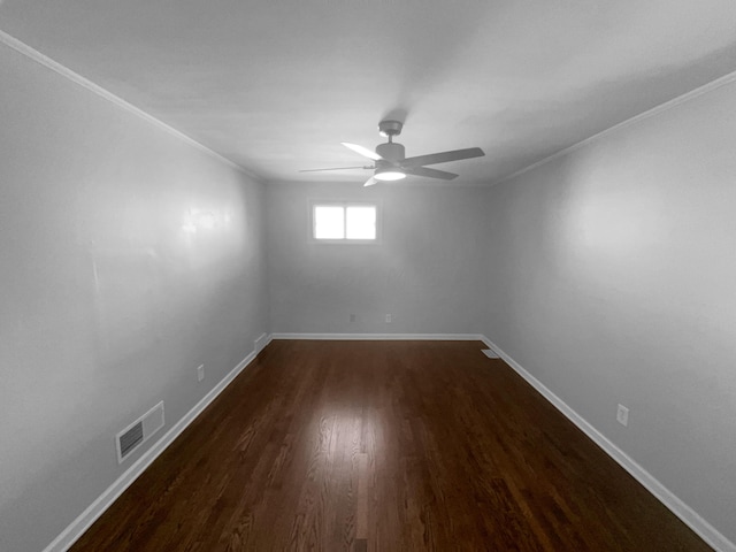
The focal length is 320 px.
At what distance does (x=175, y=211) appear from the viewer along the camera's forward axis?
252cm

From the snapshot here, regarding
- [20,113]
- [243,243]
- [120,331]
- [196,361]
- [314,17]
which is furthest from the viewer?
[243,243]

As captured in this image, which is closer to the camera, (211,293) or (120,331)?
(120,331)

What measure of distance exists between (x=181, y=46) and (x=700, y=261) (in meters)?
2.78

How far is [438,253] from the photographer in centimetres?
488

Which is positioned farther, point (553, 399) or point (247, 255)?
point (247, 255)

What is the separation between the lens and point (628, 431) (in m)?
2.21

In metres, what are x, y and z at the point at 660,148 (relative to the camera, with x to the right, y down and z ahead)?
(1.82, -0.79, 1.99)

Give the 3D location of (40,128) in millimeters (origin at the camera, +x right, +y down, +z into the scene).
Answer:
(-1508, -681, 1479)

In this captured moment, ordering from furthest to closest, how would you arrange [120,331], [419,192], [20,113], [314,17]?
[419,192]
[120,331]
[20,113]
[314,17]

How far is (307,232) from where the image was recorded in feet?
15.7

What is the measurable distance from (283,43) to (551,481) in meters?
2.87

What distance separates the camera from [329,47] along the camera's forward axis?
1.37 meters

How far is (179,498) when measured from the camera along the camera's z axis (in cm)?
193

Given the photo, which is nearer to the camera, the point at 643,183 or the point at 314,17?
the point at 314,17

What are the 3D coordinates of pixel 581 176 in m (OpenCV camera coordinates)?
(1.80, -0.84, 2.71)

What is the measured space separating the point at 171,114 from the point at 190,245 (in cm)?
103

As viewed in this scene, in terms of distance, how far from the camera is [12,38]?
1323 millimetres

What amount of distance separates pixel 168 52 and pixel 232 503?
238 cm

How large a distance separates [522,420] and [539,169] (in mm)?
2493

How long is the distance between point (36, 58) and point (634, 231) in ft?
11.3

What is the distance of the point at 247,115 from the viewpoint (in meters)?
2.15

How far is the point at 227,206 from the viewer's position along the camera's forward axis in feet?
11.3
